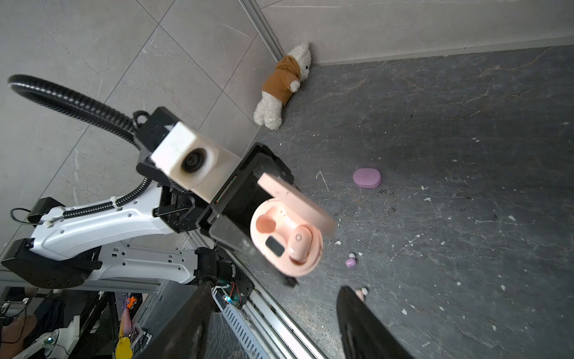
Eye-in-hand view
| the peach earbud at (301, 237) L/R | right |
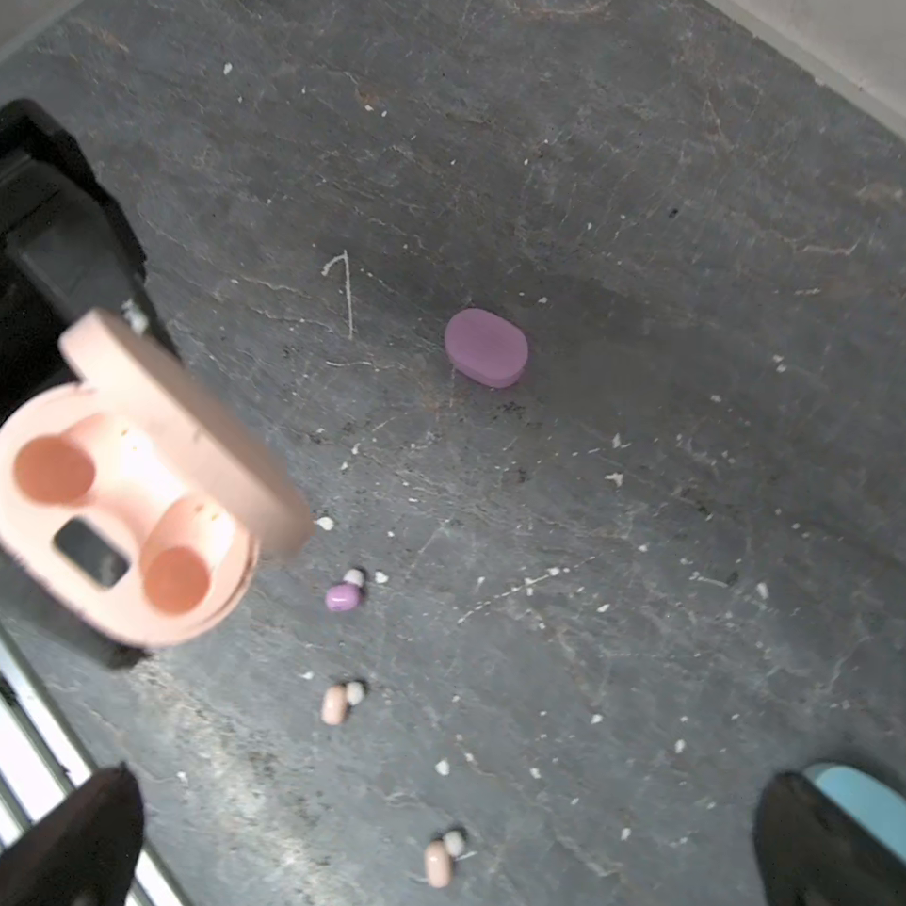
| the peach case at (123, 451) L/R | left |
